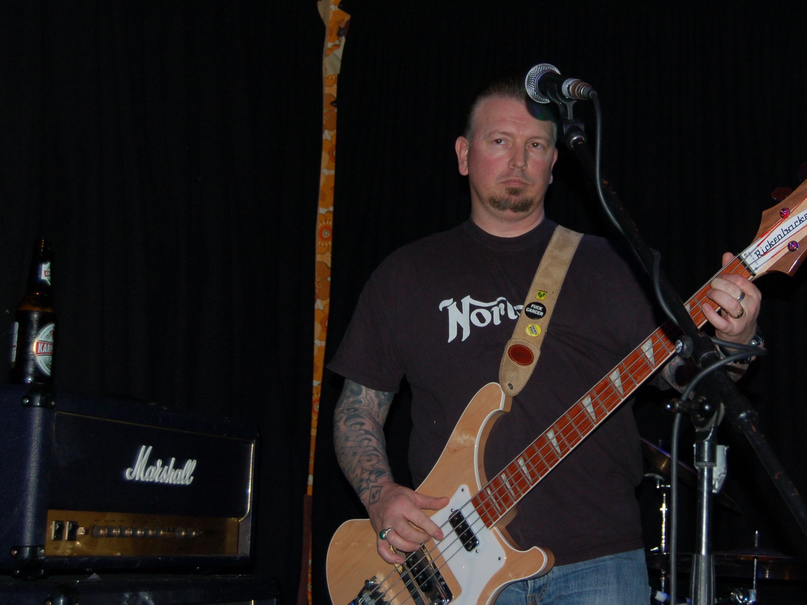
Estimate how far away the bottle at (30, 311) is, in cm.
255.0
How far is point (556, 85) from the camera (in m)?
1.924
